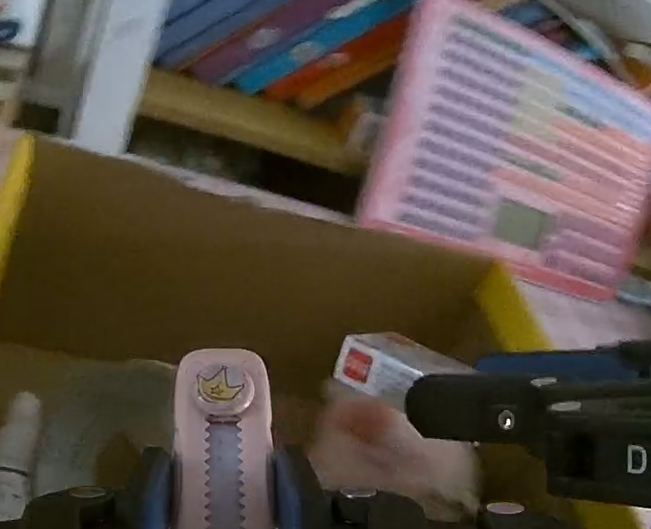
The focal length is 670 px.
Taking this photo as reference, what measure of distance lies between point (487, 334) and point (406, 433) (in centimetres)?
9.3

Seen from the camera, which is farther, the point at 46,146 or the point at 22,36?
the point at 22,36

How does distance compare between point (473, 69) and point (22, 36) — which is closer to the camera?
point (22, 36)

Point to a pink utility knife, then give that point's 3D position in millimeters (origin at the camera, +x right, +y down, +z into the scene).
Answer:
[225, 463], at (-18, 37, 121)

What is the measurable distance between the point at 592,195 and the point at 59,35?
52.1 cm

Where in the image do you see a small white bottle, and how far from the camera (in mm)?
(12, 454), 229 mm

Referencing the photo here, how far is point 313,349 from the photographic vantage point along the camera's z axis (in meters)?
0.347

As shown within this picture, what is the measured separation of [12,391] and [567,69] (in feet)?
1.792

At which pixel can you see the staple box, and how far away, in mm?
(386, 366), 211 mm

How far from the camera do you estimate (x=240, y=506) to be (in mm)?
118

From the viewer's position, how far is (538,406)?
0.499ft

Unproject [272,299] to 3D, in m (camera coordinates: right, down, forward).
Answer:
(-0.025, 0.017, 0.322)

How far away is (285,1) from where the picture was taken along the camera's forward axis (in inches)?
21.77

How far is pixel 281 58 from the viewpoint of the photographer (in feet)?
1.906

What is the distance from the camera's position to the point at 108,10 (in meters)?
0.440

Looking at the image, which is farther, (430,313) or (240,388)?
(430,313)

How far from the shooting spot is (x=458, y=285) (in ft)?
1.116

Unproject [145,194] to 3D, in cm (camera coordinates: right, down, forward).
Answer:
(-7.5, -3.0, 27.6)

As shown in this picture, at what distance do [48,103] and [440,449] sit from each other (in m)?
0.448

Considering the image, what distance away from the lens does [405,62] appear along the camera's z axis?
21.29 inches
